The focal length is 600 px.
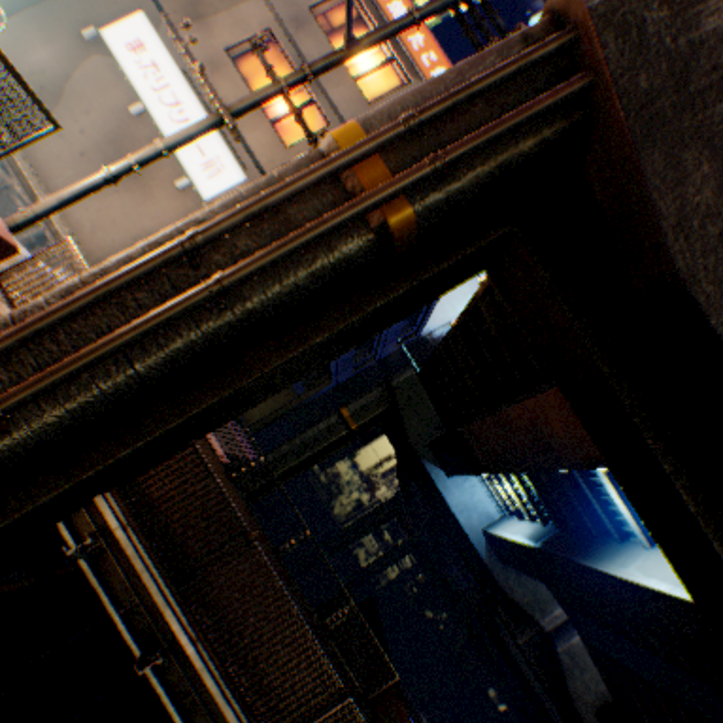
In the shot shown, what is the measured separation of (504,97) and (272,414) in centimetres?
2940

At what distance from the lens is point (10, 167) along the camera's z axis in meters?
17.2

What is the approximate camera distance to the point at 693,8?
22.8 ft

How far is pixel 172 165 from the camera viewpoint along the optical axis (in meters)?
19.4

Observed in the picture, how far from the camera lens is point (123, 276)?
641 centimetres

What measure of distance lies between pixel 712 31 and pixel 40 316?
7803 mm

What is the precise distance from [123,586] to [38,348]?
5229 millimetres

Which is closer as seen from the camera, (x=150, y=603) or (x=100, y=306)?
(x=100, y=306)

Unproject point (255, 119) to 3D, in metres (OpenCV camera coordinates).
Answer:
(-3.18, -7.30, 19.80)

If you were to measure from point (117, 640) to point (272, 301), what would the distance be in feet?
67.6

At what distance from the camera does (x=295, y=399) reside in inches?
1385

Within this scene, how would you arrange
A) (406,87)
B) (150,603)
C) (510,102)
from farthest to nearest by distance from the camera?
1. (406,87)
2. (150,603)
3. (510,102)

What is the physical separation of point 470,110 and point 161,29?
16.7 m

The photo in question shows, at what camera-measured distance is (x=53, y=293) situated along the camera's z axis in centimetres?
677

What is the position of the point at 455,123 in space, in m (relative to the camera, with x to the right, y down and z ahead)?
(1.10, -2.66, 7.15)

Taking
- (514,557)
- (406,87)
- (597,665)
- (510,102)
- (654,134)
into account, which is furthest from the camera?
(597,665)

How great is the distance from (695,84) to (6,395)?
7.92 meters

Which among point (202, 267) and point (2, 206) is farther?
point (2, 206)

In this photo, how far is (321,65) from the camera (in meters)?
9.09

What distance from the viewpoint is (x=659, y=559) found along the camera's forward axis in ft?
48.5

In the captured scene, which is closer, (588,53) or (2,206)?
(588,53)

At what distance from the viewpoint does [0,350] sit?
6245 millimetres

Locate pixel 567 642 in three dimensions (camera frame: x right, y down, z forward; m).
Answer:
(10.92, 14.95, 29.96)
